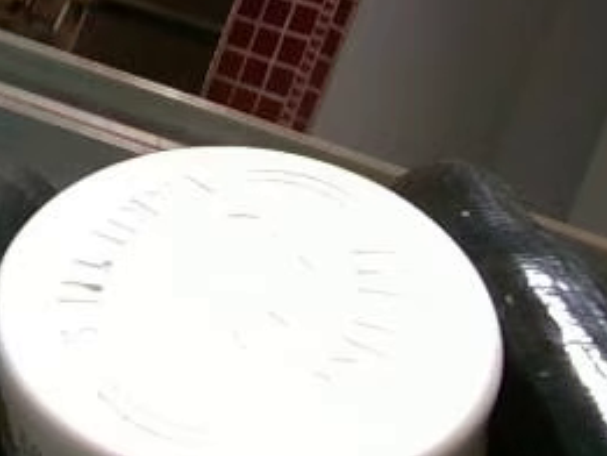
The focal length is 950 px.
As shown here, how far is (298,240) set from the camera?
0.236 feet

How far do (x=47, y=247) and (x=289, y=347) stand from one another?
0.019 m

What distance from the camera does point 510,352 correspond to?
70 mm

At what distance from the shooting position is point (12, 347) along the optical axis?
61 millimetres

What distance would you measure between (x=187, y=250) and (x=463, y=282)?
0.020 metres

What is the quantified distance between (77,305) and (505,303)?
0.031 m

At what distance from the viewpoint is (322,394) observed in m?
0.062

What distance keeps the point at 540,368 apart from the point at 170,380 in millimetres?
25

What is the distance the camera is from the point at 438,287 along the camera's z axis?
7.0 cm

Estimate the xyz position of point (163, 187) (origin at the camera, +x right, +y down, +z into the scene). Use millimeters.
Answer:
(-11, -3, 74)

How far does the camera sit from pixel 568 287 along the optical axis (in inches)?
2.87

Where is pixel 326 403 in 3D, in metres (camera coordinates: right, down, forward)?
(0.001, 0.011, 0.062)

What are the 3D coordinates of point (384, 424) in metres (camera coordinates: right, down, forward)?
(0.005, 0.012, 0.062)

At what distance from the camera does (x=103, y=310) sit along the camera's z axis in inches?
2.53

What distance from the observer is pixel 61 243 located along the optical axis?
68 millimetres

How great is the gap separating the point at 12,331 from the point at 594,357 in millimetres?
39

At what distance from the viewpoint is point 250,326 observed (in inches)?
2.57
